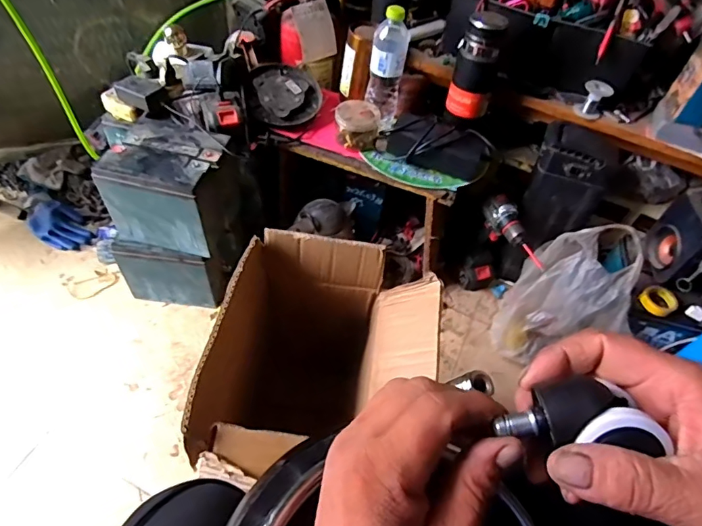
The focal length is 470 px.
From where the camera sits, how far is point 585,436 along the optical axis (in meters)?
0.222

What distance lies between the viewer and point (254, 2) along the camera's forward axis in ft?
3.240

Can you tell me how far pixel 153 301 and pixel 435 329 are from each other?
674mm

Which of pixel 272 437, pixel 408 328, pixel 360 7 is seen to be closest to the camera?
pixel 272 437

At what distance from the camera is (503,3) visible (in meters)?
0.876

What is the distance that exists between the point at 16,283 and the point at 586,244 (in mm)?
1154

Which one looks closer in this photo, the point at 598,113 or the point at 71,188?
the point at 598,113

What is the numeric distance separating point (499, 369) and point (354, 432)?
806mm

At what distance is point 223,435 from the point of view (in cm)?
47.5

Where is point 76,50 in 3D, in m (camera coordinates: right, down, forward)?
(-0.611, -0.473, 1.043)

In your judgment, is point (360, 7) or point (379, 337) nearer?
point (379, 337)

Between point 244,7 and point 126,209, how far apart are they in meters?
0.510

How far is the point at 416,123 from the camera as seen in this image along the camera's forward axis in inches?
34.63

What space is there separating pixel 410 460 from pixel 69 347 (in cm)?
92.6

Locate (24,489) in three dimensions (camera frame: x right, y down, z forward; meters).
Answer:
(-0.539, 0.374, 0.774)

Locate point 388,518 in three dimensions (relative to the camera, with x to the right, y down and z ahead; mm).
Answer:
(17, 114, 209)

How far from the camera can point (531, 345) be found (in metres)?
0.923

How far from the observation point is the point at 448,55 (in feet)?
3.150

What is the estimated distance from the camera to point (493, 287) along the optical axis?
1103 mm

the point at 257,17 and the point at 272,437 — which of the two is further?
the point at 257,17

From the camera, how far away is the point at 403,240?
1077 millimetres

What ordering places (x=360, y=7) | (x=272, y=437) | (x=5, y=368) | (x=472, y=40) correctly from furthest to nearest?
1. (x=360, y=7)
2. (x=5, y=368)
3. (x=472, y=40)
4. (x=272, y=437)

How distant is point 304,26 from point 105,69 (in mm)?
493
